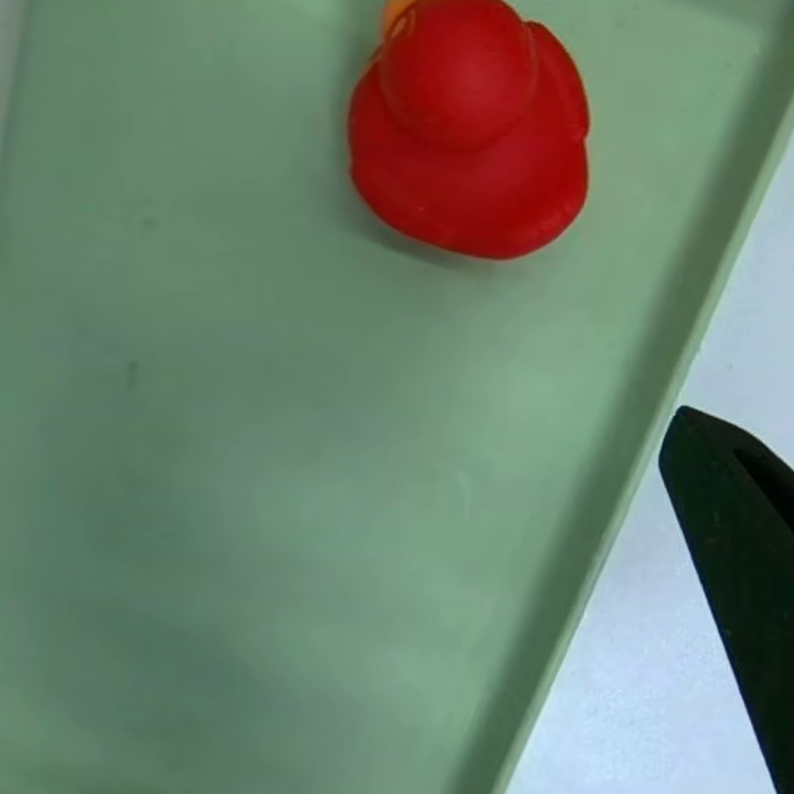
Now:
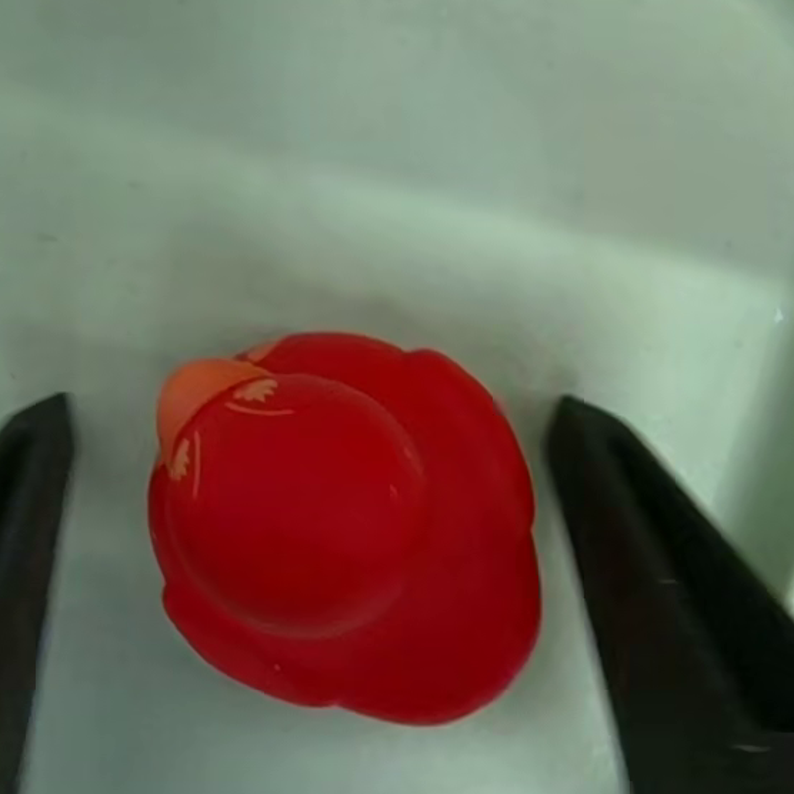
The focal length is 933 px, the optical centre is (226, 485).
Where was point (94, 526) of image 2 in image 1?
[297, 150]
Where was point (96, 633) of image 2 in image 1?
[289, 224]
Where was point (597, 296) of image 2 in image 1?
[641, 28]
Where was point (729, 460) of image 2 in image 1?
[718, 146]
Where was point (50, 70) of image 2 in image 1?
out of view
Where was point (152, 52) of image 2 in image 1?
out of view
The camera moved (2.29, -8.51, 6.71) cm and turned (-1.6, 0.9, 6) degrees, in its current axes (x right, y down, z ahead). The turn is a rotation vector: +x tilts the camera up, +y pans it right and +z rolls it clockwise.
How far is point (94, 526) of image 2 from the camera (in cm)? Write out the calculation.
In image 1: (297, 150)
Lens distortion: small
With the camera's turn undone = (297, 150) rotated by (1.6, -0.9, -6) degrees = (246, 116)
Shift in y = 116 − 526 = -410 px
Pixels from centre = 116 − 485 = -369 px
Depth = (focal length × move down − pixels from centre × move ahead) ÷ shift = (933 × (-8.51) − (-369) × 6.71) ÷ (-410) = (-7939.83 − (-2475.99)) ÷ (-410) = -5463.84 ÷ (-410) = 13.3 cm
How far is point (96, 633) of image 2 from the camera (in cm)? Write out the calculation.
In image 1: (289, 224)
Lens distortion: small
With the camera's turn undone = (289, 224) rotated by (1.6, -0.9, -6) degrees = (246, 191)
Shift in y = 191 − 633 = -442 px
Pixels from centre = 191 − 485 = -294 px
Depth = (focal length × move down − pixels from centre × move ahead) ÷ shift = (933 × (-8.51) − (-294) × 6.71) ÷ (-442) = (-7939.83 − (-1972.74)) ÷ (-442) = -5967.09 ÷ (-442) = 13.5 cm
